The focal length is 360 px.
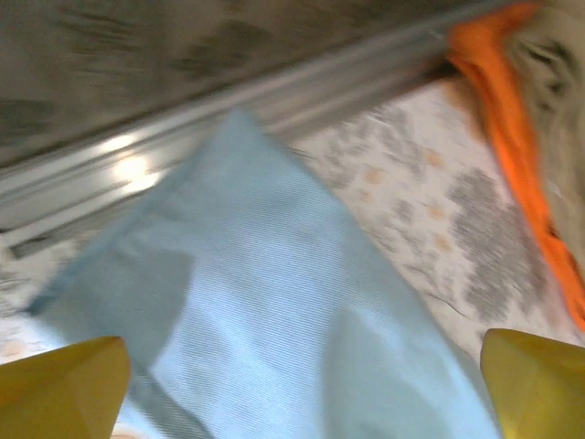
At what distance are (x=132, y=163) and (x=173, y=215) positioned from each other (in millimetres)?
44

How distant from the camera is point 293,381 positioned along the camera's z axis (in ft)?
0.80

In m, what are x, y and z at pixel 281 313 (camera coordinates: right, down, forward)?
(-0.009, 0.064, 0.245)

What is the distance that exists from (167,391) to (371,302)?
15.2cm

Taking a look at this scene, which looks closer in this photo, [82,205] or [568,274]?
[82,205]

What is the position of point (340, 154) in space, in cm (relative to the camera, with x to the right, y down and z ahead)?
(3.6, -5.2, 28.3)

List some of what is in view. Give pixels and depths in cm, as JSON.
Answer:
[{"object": "orange strip", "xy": [512, 137], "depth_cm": 30.7}, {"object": "blue fabric", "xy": [274, 303], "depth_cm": 24.5}]

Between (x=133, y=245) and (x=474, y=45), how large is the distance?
11.93 inches

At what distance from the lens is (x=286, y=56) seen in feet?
0.95

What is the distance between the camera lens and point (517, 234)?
0.34 m

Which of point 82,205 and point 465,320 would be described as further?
point 465,320

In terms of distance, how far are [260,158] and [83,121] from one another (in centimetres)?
11.6

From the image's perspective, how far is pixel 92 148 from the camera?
9.22 inches

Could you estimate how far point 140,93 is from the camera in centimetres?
22.7

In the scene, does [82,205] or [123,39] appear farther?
[82,205]

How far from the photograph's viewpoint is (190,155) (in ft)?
0.82

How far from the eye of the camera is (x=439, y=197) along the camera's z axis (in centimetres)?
31.4

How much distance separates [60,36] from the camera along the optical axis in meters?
0.14
